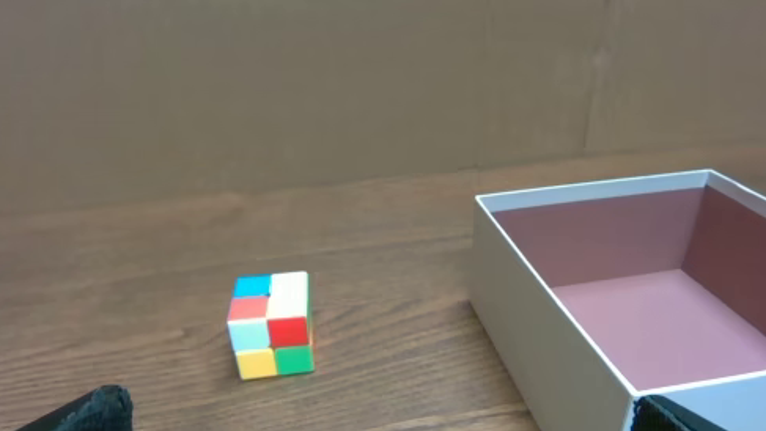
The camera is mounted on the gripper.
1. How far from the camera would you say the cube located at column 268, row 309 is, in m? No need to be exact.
I'd say 0.32 m.
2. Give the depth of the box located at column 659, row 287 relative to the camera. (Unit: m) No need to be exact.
Approximately 0.41 m.
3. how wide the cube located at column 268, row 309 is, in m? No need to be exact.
My estimate is 0.05 m.
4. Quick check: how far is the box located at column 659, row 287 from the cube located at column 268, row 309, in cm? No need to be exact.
roughly 31 cm
